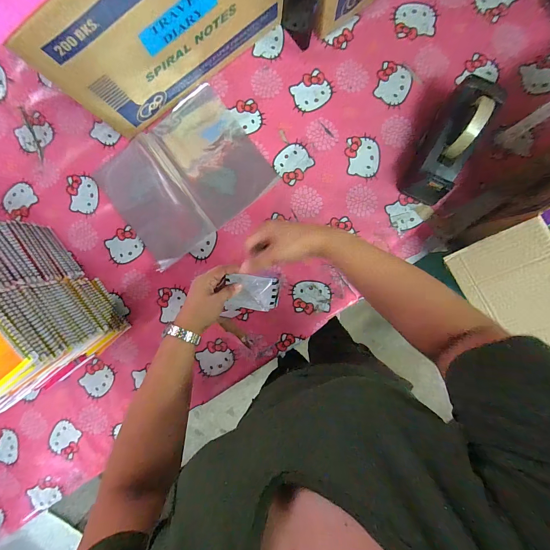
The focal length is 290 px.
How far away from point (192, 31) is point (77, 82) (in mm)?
203

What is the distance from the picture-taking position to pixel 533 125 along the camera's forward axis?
22.46 inches

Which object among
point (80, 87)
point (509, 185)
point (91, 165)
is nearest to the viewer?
point (80, 87)

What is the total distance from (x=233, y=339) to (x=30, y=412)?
49.9 centimetres

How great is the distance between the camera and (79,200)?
63.1 centimetres

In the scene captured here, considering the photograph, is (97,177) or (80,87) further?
(97,177)

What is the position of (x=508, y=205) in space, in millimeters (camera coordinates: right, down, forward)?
(458, -135, 563)

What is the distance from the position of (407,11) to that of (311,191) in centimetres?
40.1

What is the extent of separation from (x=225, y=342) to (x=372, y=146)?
0.518 meters

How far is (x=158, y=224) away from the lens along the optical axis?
618 millimetres

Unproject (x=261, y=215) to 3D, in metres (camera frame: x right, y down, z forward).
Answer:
(-0.029, -0.127, 0.615)

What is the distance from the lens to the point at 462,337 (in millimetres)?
313

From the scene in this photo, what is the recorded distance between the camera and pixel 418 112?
0.585m

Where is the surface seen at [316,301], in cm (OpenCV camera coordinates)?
(8.8, 5.6, 61.7)

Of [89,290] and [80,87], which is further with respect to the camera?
[89,290]

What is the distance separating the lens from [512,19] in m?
0.563

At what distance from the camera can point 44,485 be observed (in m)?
0.659

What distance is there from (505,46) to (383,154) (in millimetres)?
312

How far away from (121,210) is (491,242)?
0.713 m

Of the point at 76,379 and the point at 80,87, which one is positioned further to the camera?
the point at 76,379

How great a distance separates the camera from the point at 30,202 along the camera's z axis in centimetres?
63.5

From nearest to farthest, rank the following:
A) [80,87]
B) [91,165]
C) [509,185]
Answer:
[80,87]
[509,185]
[91,165]

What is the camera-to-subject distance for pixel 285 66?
0.598 m
